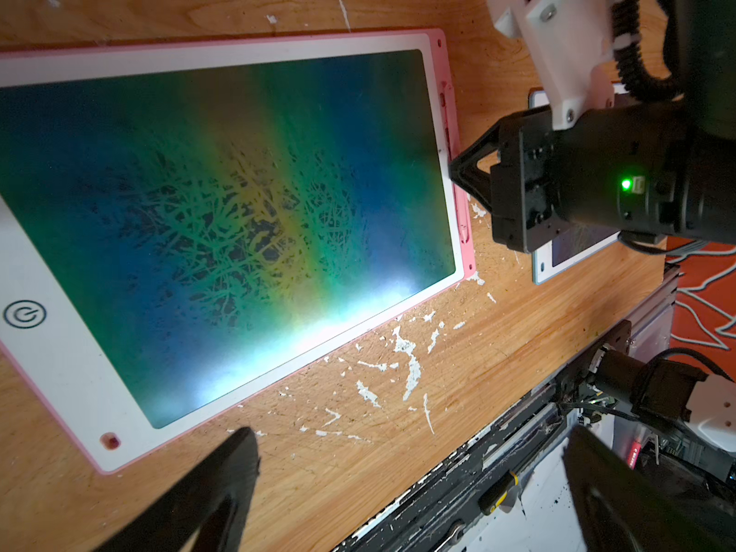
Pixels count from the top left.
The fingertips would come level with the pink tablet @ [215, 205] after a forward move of 10.9 cm.
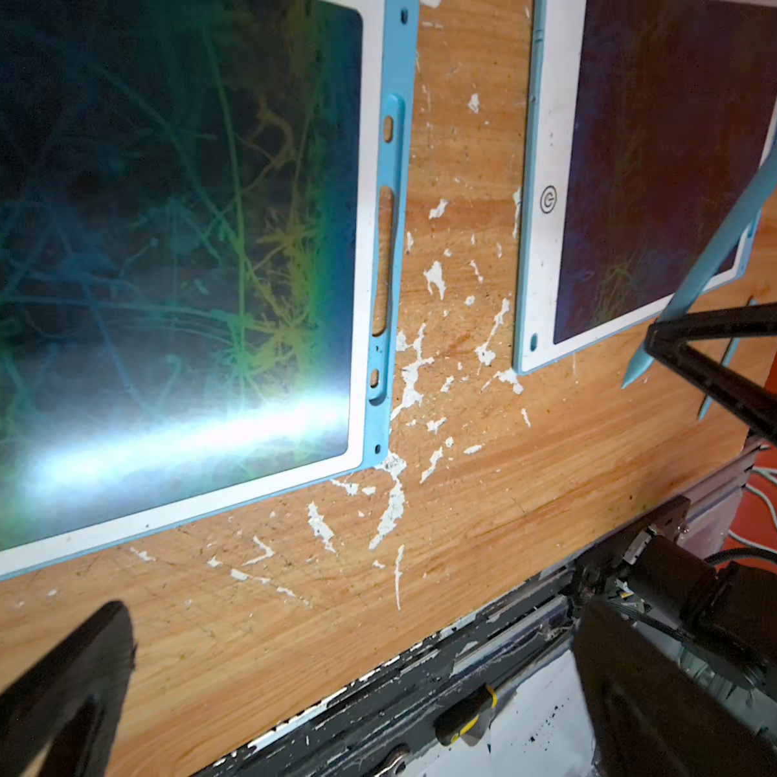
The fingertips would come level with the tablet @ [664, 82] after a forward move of 23.5 cm.
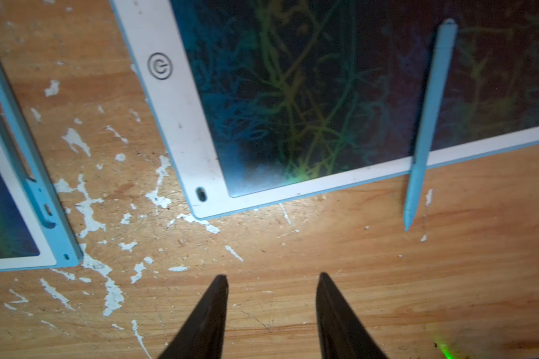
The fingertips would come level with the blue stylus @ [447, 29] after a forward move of 7.2 cm.
